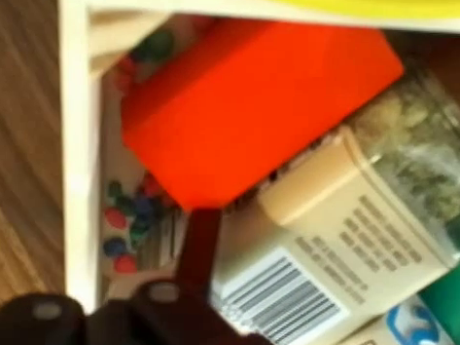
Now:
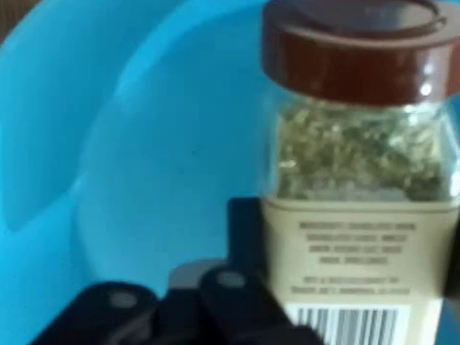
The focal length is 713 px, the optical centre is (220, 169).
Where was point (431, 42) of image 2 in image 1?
moved
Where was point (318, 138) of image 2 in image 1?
moved
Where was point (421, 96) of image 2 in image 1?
moved
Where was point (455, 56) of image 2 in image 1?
moved
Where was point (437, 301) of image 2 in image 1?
moved
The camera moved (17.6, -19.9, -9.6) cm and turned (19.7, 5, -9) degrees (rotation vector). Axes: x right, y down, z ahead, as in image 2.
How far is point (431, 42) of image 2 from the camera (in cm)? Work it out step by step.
Same point in image 1: it moved, so can't triangulate
Depth by eye: about 13.5 cm
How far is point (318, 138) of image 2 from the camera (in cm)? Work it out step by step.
Same point in image 1: it moved, so can't triangulate
Depth by eye: about 14.3 cm
